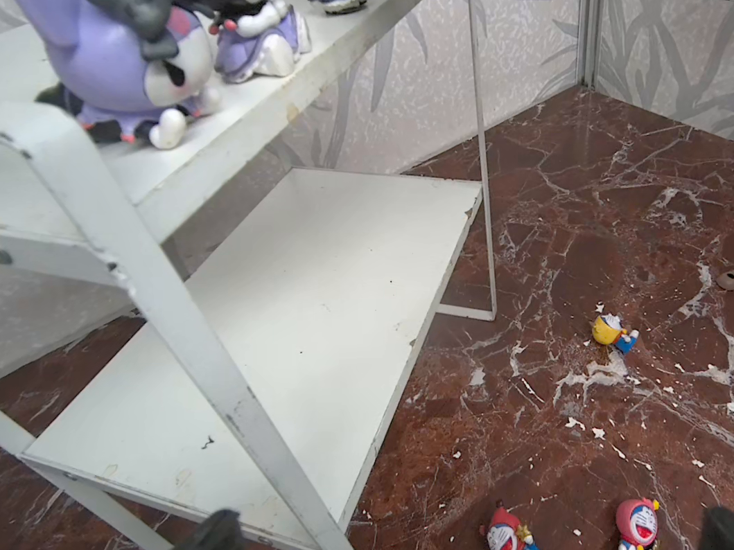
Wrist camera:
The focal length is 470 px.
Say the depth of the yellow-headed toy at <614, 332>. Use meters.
0.422
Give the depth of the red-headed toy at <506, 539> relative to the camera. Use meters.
0.328
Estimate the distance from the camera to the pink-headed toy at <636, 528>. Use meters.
0.303
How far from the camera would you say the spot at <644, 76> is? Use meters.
0.783
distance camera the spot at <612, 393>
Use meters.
0.403
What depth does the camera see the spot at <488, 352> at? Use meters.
0.475
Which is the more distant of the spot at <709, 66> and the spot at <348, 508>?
spot at <709, 66>
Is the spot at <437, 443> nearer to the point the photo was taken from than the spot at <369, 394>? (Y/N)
N
